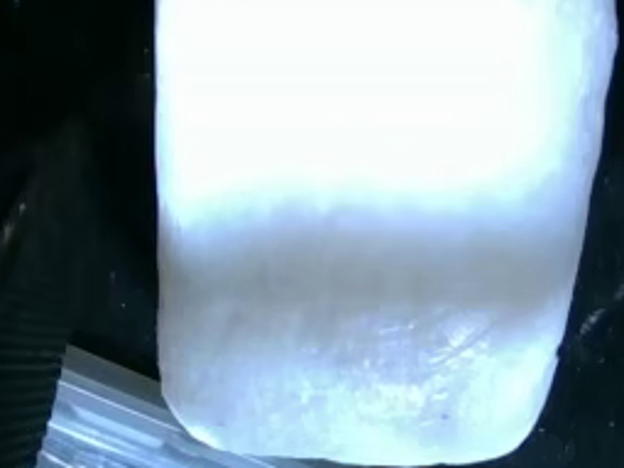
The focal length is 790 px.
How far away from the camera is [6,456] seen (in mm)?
91

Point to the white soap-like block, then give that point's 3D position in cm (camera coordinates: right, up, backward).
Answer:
(385, 162), at (1.0, 0.9, -10.2)

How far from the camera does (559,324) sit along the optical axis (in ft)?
0.376

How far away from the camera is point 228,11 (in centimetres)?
9.4

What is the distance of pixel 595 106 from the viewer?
0.334 feet

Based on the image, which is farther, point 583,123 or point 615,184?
point 615,184

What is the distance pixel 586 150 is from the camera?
104 mm

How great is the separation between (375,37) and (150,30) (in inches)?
1.48

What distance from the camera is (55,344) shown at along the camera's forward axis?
104 millimetres

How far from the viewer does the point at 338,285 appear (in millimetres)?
109

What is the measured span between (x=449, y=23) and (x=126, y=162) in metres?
0.056

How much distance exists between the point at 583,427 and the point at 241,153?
0.288ft

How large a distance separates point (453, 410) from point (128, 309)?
0.184 ft

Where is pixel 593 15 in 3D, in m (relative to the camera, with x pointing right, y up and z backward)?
(0.035, 0.027, -0.096)

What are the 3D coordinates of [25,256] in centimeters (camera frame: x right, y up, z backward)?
(-3.3, -0.2, -9.2)

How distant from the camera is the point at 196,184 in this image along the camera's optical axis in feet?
0.338

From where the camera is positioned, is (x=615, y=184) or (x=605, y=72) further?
(x=615, y=184)
